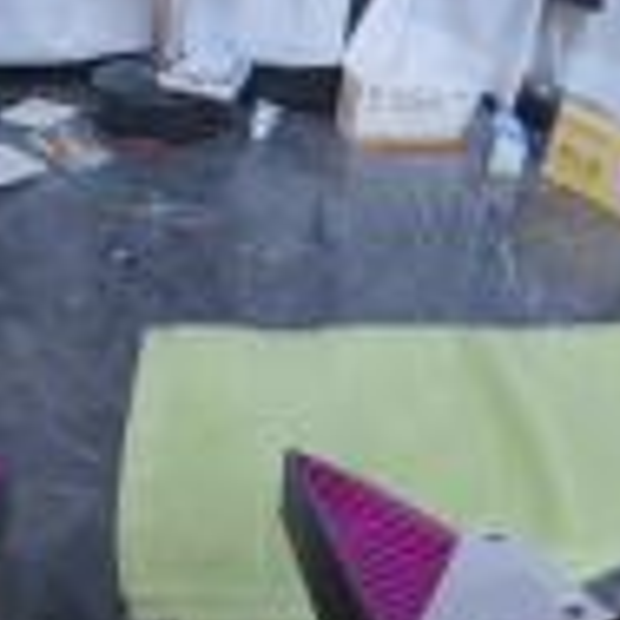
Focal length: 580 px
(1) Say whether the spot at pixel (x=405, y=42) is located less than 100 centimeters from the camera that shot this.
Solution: yep
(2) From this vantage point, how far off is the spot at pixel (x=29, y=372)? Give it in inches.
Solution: about 12.5 inches
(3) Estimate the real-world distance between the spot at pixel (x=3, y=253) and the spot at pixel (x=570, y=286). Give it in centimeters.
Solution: about 50.2 centimeters
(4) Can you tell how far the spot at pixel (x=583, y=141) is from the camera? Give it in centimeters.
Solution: about 65.1 centimeters
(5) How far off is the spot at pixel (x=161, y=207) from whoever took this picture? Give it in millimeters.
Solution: about 480 millimeters
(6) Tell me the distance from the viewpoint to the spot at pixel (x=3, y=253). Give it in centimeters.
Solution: about 39.3 centimeters
